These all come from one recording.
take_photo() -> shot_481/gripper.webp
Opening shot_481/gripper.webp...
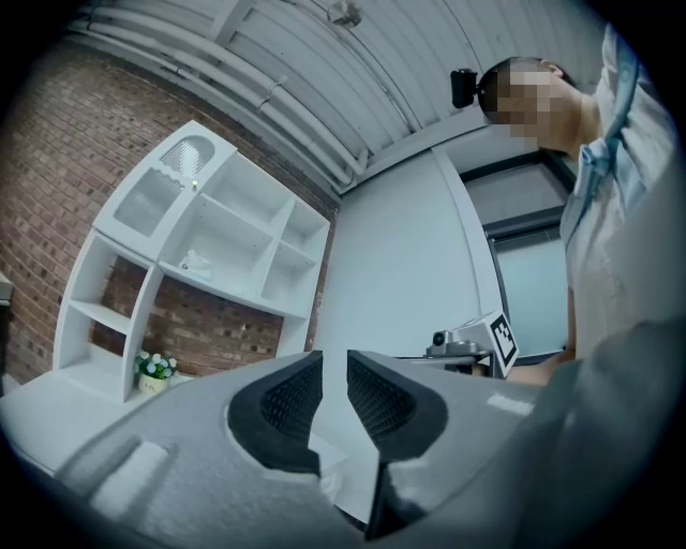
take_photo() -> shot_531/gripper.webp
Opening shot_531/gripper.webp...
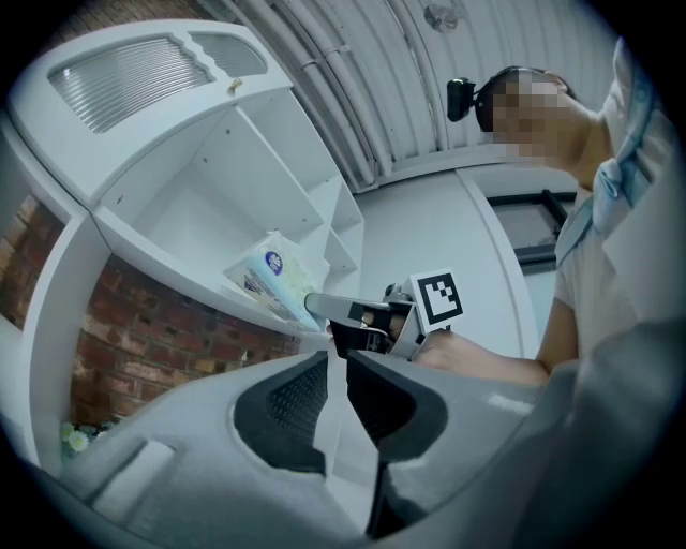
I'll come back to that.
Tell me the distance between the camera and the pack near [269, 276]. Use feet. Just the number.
0.5
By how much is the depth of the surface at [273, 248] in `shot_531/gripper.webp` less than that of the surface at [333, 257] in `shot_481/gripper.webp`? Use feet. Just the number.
4.2
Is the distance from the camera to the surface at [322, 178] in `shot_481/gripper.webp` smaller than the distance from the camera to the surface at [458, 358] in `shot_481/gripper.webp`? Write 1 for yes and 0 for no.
0
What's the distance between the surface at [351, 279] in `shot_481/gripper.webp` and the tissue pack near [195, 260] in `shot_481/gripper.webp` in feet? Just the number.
3.1
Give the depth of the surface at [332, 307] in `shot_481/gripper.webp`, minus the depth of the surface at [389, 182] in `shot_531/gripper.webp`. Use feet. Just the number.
-0.9
